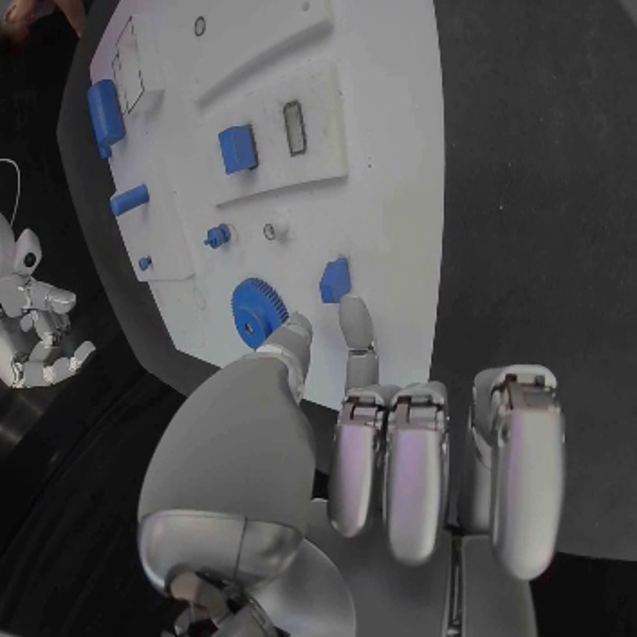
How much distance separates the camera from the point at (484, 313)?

4.8 in.

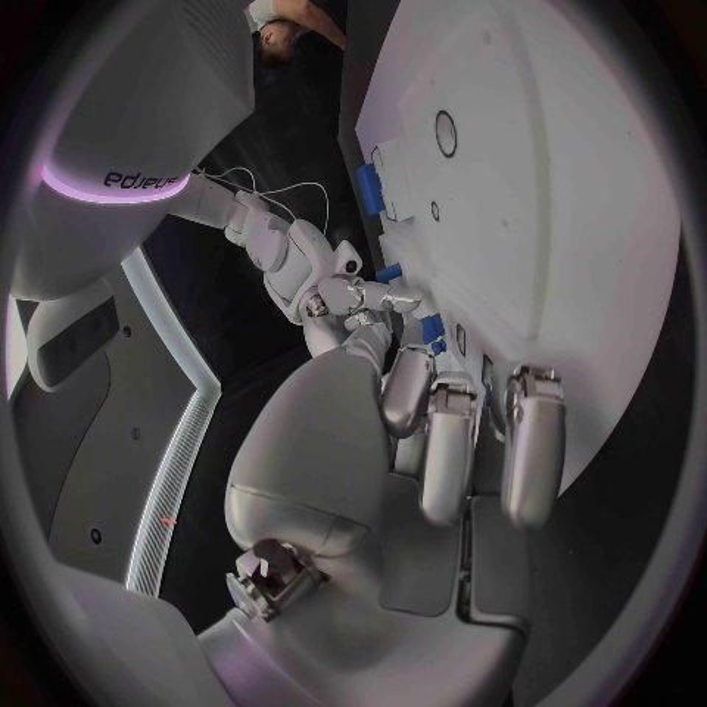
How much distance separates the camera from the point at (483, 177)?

2.5 in.

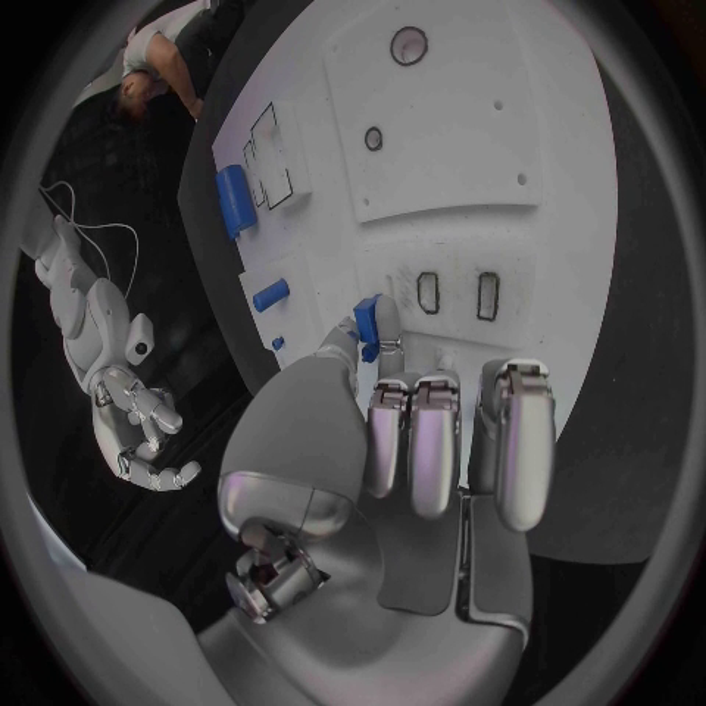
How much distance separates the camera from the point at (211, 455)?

31.3 in.

